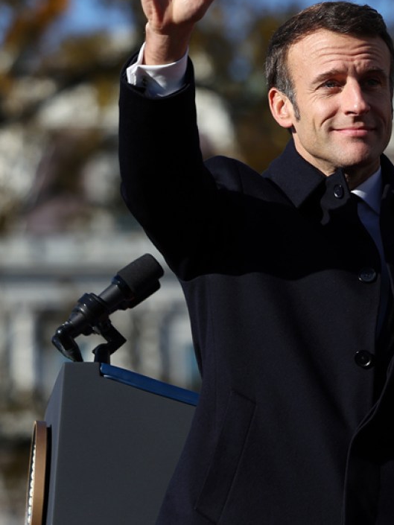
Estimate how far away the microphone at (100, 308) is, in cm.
971.9
